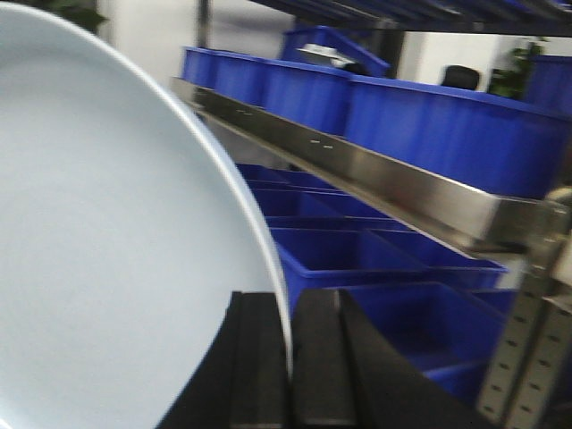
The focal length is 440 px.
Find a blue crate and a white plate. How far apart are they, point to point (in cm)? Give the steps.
Blue crate: pixel (483, 140), depth ≈ 76.3 cm
White plate: pixel (134, 228), depth ≈ 14.1 cm
Offset across the image ≈ 40.5 cm
Depth offset = 76.3 - 14.1 = 62.2 cm
Total distance = √(offset across the image² + depth offset²) = √(40.5² + 62.2²) = 74.2 cm
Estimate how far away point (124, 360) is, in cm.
14.6
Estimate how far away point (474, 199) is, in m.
0.727
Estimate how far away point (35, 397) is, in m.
0.154
